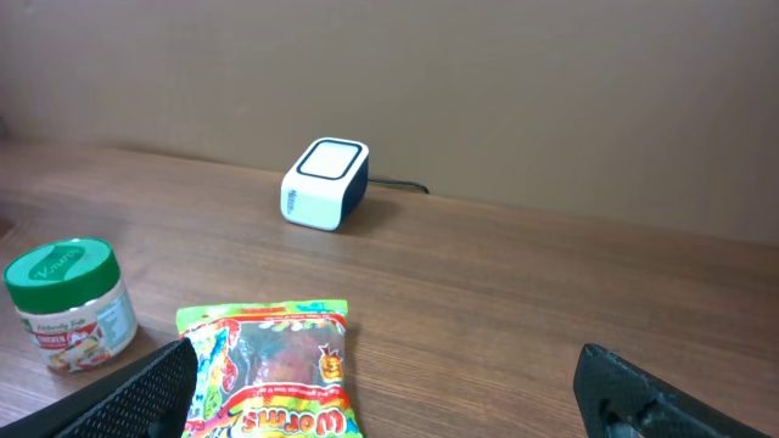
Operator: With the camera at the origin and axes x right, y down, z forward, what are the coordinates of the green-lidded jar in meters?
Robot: [-0.223, 0.043, 0.270]
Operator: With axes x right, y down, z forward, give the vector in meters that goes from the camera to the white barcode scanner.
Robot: [-0.077, -0.047, 0.503]
